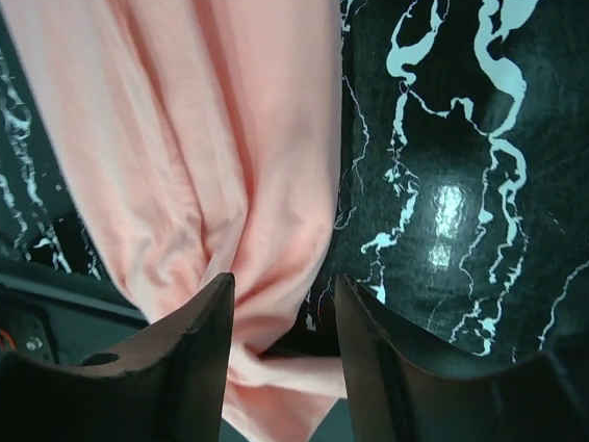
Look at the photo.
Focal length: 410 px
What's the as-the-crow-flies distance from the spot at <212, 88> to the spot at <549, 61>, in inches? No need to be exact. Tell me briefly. roughly 7 inches
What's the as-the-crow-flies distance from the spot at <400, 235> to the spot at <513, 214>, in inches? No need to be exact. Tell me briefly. roughly 2 inches
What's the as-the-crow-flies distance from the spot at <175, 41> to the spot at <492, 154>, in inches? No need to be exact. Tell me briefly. roughly 7 inches
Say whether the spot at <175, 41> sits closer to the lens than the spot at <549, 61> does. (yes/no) No.
